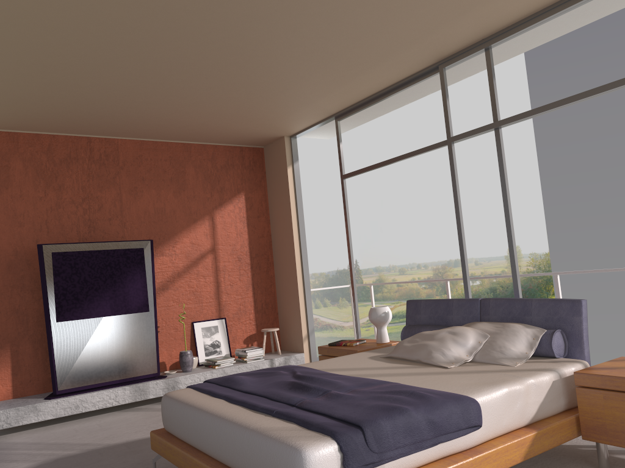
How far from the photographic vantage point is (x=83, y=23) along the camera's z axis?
377 cm

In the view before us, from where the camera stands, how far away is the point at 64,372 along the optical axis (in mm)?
5534

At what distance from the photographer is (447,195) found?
77.9 feet

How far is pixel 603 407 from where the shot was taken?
3.01 metres

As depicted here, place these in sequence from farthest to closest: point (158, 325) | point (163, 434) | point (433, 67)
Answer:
point (158, 325) > point (433, 67) > point (163, 434)

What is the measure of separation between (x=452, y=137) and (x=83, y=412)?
14.9 ft

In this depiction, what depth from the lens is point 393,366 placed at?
3.84 metres

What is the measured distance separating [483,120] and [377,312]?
20761 mm

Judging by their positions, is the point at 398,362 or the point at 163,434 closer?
the point at 163,434

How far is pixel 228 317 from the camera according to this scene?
713 cm

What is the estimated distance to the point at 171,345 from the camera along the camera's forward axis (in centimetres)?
666

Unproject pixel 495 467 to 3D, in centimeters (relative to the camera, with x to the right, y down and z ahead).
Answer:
(92, 118, 273)

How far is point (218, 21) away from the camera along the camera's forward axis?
3.92 meters

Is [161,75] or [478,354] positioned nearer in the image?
[478,354]

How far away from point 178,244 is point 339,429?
4892 mm

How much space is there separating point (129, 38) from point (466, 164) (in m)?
21.4

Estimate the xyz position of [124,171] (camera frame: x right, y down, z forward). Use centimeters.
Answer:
(-228, -76, 659)

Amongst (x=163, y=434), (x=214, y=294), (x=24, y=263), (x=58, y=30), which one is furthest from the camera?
(x=214, y=294)

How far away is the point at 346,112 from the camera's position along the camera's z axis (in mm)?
6349

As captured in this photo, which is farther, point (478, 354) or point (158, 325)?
point (158, 325)

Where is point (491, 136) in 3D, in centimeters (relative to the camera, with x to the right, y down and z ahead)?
(785, -429, 2371)

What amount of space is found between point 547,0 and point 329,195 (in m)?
20.2

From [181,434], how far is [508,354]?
216 centimetres
